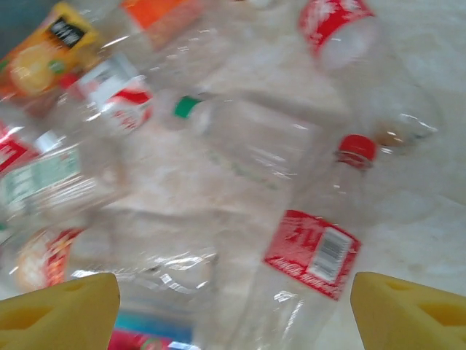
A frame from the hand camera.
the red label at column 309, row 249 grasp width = 0.056 meters
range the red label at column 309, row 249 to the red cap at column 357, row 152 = 0.091 meters
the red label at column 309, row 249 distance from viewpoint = 0.195 meters
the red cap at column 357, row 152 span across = 0.028 meters
